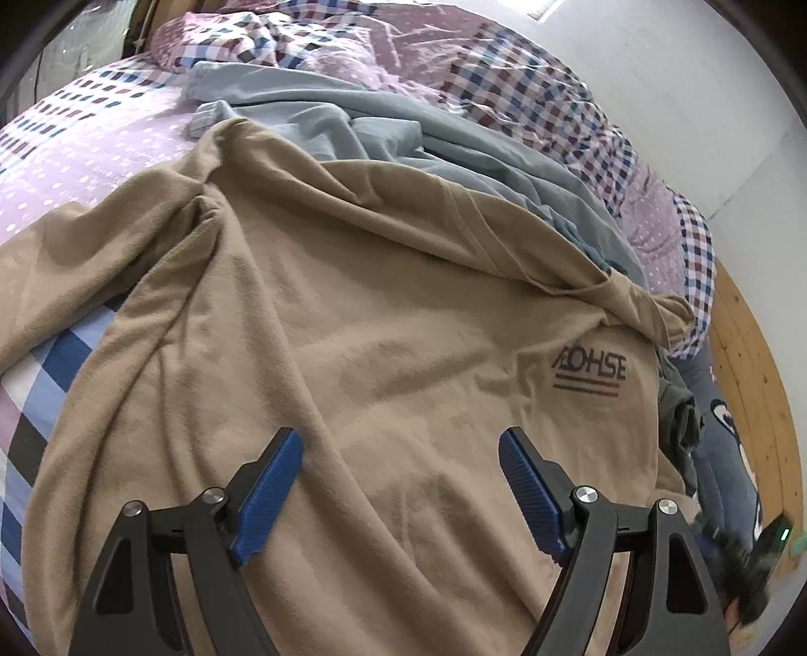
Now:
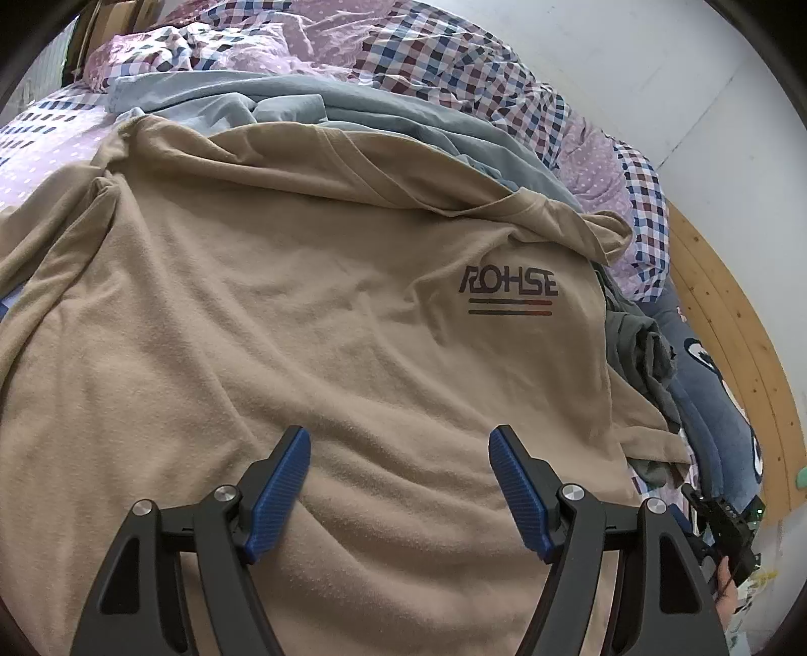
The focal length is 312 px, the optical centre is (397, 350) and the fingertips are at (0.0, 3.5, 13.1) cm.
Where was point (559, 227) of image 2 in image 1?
[637, 314]
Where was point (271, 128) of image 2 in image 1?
[395, 172]
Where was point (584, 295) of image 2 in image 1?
[646, 380]
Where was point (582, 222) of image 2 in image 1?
[656, 308]
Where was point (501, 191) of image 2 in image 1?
[598, 276]
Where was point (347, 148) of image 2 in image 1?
[470, 210]
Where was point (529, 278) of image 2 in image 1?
[608, 361]
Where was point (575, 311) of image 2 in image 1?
[638, 395]
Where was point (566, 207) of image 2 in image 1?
[645, 293]
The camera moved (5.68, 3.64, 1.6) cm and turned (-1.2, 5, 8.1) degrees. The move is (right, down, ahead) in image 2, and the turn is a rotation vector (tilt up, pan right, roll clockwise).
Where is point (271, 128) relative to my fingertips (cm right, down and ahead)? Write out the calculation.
Match in image 1: (395, 172)
Lens distortion: too large to triangulate
Depth by eye ≈ 17.5 cm
Right of the camera ≈ -9.4 cm
Down from the camera ≈ -16.6 cm
Offset = (right, down, depth) - fingertips = (-9.4, -16.6, 17.5) - (0.0, 3.5, 13.1) = (-9.4, -20.1, 4.4) cm
Between the fingers? no
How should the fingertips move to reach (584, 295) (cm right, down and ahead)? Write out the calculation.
Match in image 1: (646, 380)
Lens distortion: too large to triangulate
Depth by eye ≈ 22.8 cm
Right of the camera ≈ 16.0 cm
Down from the camera ≈ -4.7 cm
Offset = (right, down, depth) - fingertips = (16.0, -4.7, 22.8) - (0.0, 3.5, 13.1) = (16.0, -8.2, 9.7) cm
Between the fingers? no
